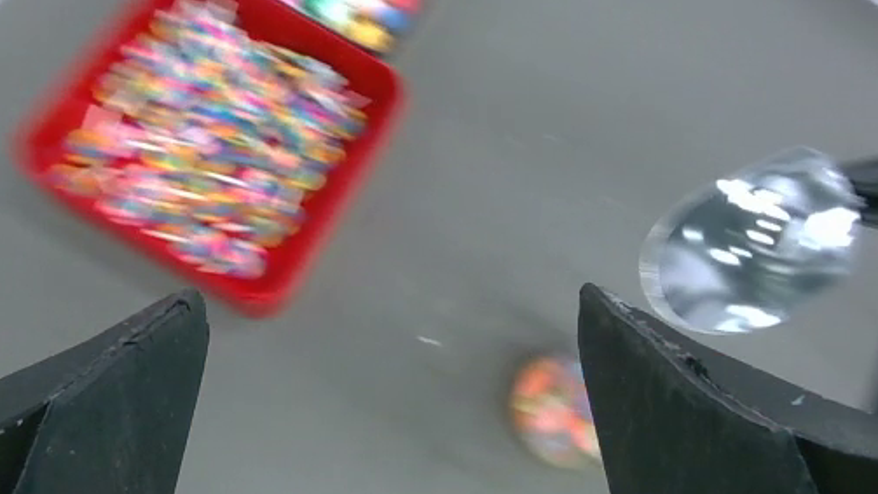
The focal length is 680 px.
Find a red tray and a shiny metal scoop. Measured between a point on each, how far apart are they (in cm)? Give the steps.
Red tray: at (267, 20), depth ≈ 48.0 cm
Shiny metal scoop: at (765, 238), depth ≈ 28.5 cm
Difference in the image plane ≈ 28.4 cm
Depth difference = 48.0 − 28.5 = 19.5 cm
Distance = √(difference in the image plane² + depth difference²) = √(28.4² + 19.5²) = 34.5 cm
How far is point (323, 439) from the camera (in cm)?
43.2
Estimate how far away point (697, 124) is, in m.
0.56
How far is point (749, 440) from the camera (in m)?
0.08
